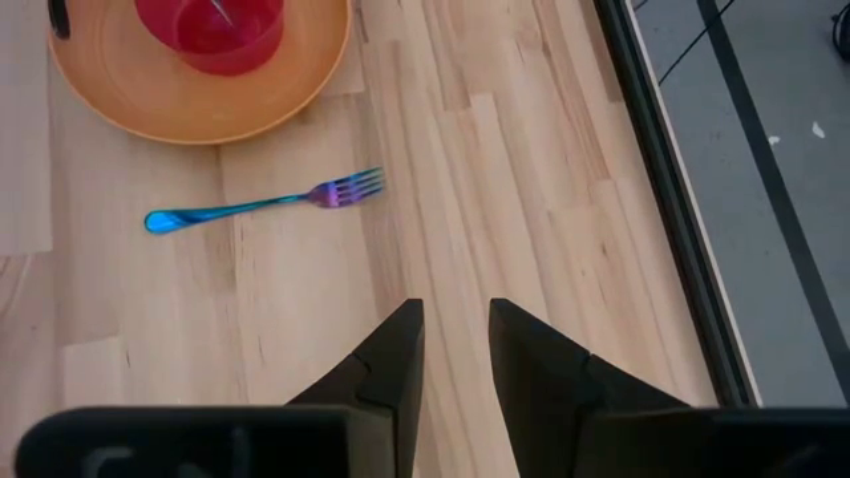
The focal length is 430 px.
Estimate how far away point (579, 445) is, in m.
0.062
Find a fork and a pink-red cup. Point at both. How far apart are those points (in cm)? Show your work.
Fork: pixel (340, 193), depth ≈ 37.4 cm
Pink-red cup: pixel (226, 48), depth ≈ 38.8 cm
Difference across the image ≈ 17.0 cm
Depth difference = 38.8 - 37.4 = 1.4 cm
Straight-line distance = sqrt(difference across the image^2 + depth difference^2) = sqrt(17.0^2 + 1.4^2) = 17.1 cm
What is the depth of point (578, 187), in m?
0.401
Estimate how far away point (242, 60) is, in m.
0.371
